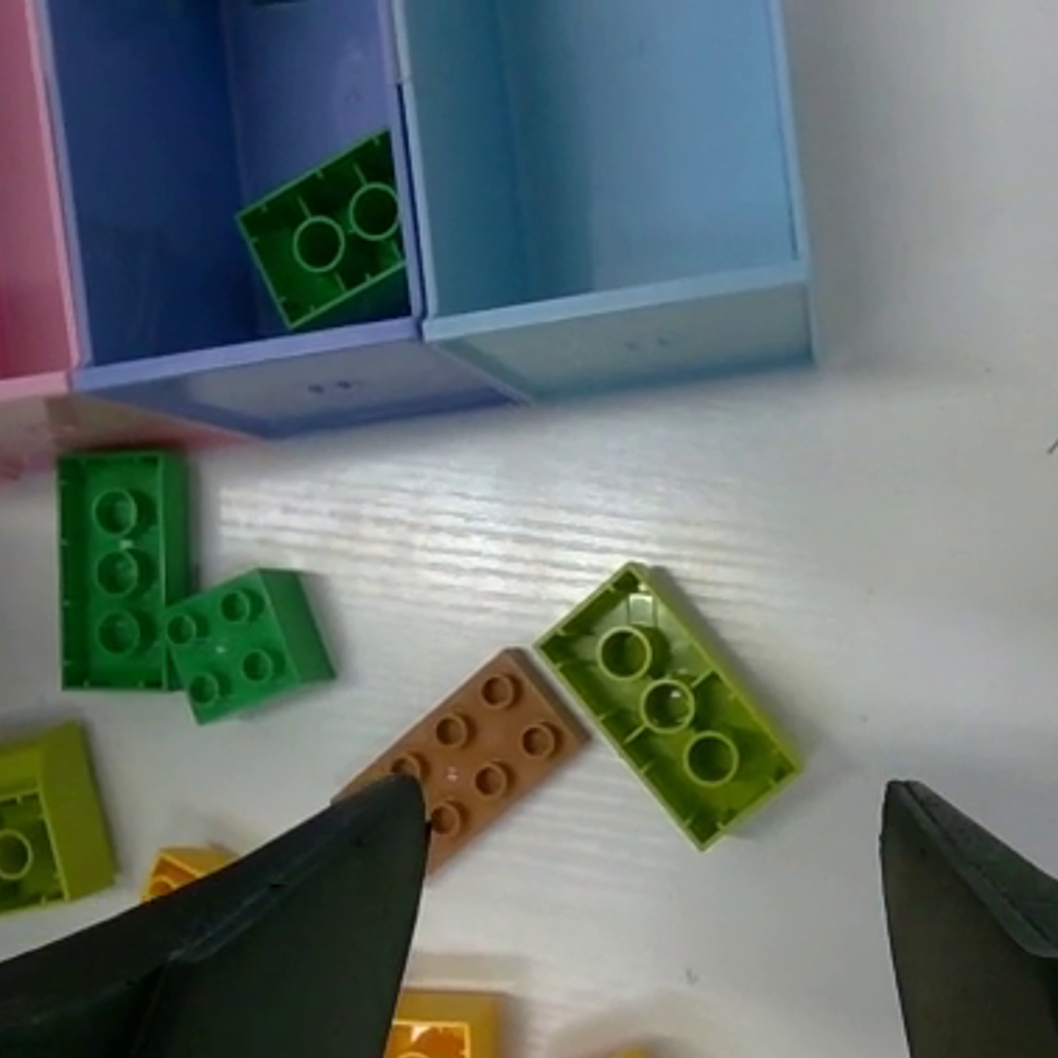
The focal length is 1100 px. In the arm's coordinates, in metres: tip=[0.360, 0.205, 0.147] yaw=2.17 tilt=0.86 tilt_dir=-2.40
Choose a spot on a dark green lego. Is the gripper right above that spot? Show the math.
Dark green lego: at (323, 230)
Where the gripper would land: (750, 737)
Offset right in the picture ≈ -0.103 m
Offset up in the picture ≈ 0.121 m
Picture right, in the arm's axes = (cos(yaw), sin(yaw)) = (cos(2.17), sin(2.17)) = (-0.564, 0.826)
Picture up, in the arm's axes = (-sin(yaw), cos(yaw)) = (-0.826, -0.564)
Move = offset right × picture right + offset up × picture up = -0.103 × (-0.564, 0.826) + 0.121 × (-0.826, -0.564) = (-0.042, -0.153) m
Target = tip + move = (0.360, 0.205) + (-0.042, -0.153) = (0.318, 0.052) m
Distance to move = √((-0.042)² + (-0.153)²) = 0.159 m
Lined up (within 0.02 m)? 0.159 ≥ 0.02, so no
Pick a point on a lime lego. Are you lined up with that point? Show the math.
Lime lego: at (667, 701)
Where the gripper would land: (750, 737)
Offset right in the picture ≈ -0.020 m
Offset up in the picture ≈ 0.008 m
Picture right, in the arm's axes = (cos(yaw), sin(yaw)) = (cos(2.17), sin(2.17)) = (-0.564, 0.826)
Picture up, in the arm's axes = (-sin(yaw), cos(yaw)) = (-0.826, -0.564)
Move = offset right × picture right + offset up × picture up = -0.020 × (-0.564, 0.826) + 0.008 × (-0.826, -0.564) = (0.005, -0.021) m
Target = tip + move = (0.360, 0.205) + (0.005, -0.021) = (0.365, 0.184) m
Distance to move = √(0.005² + (-0.021)²) = 0.022 m
Lined up (within 0.02 m)? 0.022 ≥ 0.02, so no
